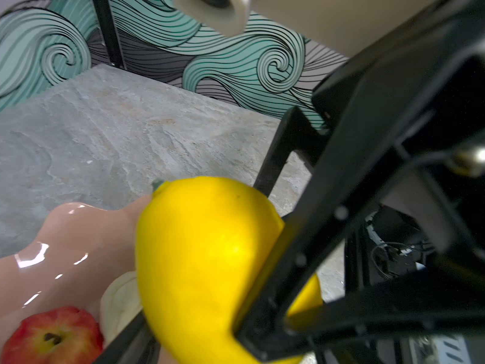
For an observer way out past the lemon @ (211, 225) and the apple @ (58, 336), facing the camera, which would be the foreground object, the lemon or the apple?
Answer:
the apple
Suppose the image is a map with north at the bottom. Is the lemon north of the apple?
Answer:
no
A pointer held at the lemon should indicate the apple. Which way in the image does it aim horizontally, right or left?
Answer:
left
Does nudging the apple on its left side, as the camera sees it, move it farther or closer, relative to the lemon?
Answer:
closer
Suppose someone stood far beyond both objects, looking straight back toward the camera. Which would be farther from them, the lemon or the apple?
Answer:
the lemon
